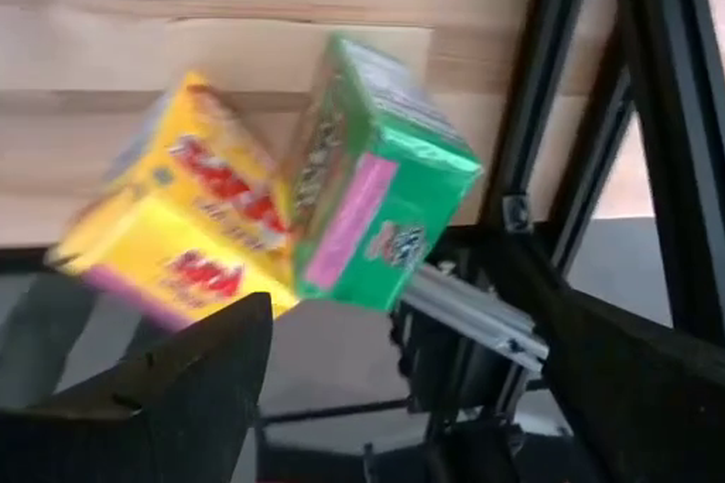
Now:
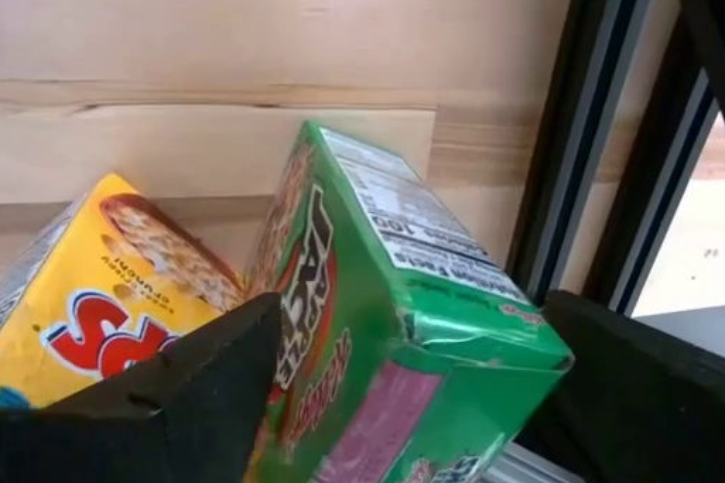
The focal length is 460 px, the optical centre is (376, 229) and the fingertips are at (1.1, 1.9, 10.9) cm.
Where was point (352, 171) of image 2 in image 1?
[361, 64]
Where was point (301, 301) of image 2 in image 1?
[324, 150]
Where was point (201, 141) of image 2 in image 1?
[256, 48]
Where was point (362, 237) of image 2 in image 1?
[358, 93]
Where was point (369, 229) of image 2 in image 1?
[364, 90]
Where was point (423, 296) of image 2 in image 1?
[388, 117]
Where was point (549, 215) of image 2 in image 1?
[520, 119]
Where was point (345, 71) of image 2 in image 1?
out of view
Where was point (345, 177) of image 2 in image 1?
[354, 65]
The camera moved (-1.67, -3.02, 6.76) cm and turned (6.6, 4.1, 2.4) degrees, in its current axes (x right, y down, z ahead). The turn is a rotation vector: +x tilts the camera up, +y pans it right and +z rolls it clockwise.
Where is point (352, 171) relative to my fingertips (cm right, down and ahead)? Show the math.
Match in image 1: (361, 64)
Lens distortion: small
Corrected for the turn = (361, 64) rotated by (-6.6, -4.1, -2.4) degrees = (323, 122)
Shift in y = 122 - 171 = -49 px
Pixels from centre = 122 - 229 = -107 px
Depth = (focal length * move down - pixels from centre * move ahead) / shift = (460 * (-3.02) - (-107) * 6.76) / (-49) = (-1389.2 - (-723.32)) / (-49) = -665.88 / (-49) = 13.6 cm
Right of the camera = (x - centre x) * depth / focal length = (352 - 376) * 13.6 / 460 = -0.7 cm
Down from the camera = (y - centre y) * depth / focal length = (171 - 229) * 13.6 / 460 = -1.7 cm
From the fingertips = (right, down, depth) - fingertips = (-0.7, -1.7, 13.6) - (1.1, 1.9, 10.9) = (-1.8, -3.6, 2.7) cm
Between the fingers? no
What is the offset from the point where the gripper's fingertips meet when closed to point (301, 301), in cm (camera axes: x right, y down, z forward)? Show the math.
Match in image 1: (324, 150)
Lens distortion: small
Corrected for the turn = (324, 150) rotated by (-6.6, -4.1, -2.4) degrees = (289, 206)
Shift in y = 206 - 301 = -95 px
Pixels from centre = 206 - 229 = -23 px
Depth = (focal length * move down - pixels from centre * move ahead) / shift = (460 * (-3.02) - (-23) * 6.76) / (-95) = (-1389.2 - (-155.48)) / (-95) = -1233.72 / (-95) = 13.0 cm
Right of the camera = (x - centre x) * depth / focal length = (301 - 376) * 13.0 / 460 = -2.1 cm
Down from the camera = (y - centre y) * depth / focal length = (301 - 229) * 13.0 / 460 = 2.0 cm
From the fingertips = (right, down, depth) - fingertips = (-2.1, 2.0, 13.0) - (1.1, 1.9, 10.9) = (-3.2, 0.1, 2.1) cm
Between the fingers? no
